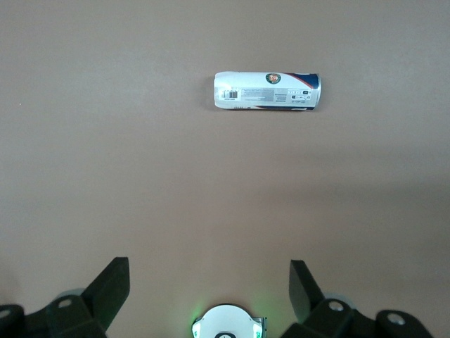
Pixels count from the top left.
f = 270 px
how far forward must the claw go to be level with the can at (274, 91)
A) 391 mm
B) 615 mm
A
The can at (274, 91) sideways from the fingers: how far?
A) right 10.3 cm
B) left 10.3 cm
A
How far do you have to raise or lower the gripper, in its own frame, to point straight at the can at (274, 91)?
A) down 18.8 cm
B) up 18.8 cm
B
